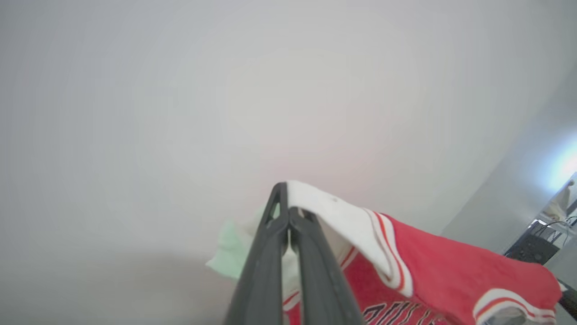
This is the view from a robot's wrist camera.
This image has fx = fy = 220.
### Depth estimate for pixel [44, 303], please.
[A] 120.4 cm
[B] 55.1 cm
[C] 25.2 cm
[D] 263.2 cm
[C] 25.2 cm

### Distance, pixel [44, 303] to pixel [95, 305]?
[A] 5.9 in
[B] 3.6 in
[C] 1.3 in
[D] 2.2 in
[D] 2.2 in

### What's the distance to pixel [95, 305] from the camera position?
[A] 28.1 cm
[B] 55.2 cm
[A] 28.1 cm

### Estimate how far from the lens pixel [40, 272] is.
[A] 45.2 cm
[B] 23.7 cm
[B] 23.7 cm

